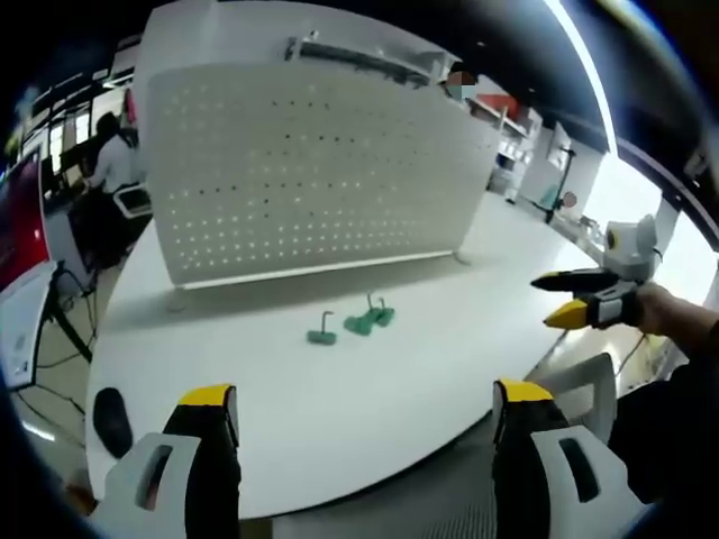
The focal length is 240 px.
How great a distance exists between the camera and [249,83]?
8.42 inches

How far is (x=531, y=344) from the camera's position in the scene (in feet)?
1.341

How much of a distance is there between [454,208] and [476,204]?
3.57 inches

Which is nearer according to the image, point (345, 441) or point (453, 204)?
point (345, 441)

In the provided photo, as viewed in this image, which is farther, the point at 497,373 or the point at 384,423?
the point at 497,373

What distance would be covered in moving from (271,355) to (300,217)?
0.227m

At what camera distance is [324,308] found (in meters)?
0.400

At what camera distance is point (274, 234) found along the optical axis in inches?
15.08

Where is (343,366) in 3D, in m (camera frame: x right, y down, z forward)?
(-0.027, 0.128, 0.316)

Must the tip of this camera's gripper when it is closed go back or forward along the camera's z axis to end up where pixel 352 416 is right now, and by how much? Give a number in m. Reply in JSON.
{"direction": "forward", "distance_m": 0.135}

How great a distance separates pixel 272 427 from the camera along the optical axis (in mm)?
225

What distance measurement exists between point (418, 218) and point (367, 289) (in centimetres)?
19.6

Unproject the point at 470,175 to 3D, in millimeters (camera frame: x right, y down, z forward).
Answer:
(256, -236, 496)

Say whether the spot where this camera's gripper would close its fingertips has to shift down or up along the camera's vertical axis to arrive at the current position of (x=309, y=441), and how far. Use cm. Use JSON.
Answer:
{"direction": "down", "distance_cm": 14.2}

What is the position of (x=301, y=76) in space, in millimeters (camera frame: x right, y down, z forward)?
(-85, -273, 238)

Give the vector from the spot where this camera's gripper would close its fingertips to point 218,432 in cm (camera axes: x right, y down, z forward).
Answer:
(-5.4, 1.1, -5.9)

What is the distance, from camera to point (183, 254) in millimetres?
318

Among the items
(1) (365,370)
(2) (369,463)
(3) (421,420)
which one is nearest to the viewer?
(2) (369,463)

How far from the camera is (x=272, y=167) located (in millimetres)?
311

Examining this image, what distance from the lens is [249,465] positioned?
178 millimetres

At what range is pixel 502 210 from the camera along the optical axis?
1334mm

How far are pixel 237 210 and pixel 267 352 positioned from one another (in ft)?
0.716

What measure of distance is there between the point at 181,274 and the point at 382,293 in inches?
15.04

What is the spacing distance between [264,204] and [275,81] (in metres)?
0.193

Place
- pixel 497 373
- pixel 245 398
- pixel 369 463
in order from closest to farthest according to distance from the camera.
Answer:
1. pixel 369 463
2. pixel 245 398
3. pixel 497 373

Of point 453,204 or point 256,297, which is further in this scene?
point 453,204

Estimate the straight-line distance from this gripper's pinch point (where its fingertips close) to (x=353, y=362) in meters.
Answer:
0.216
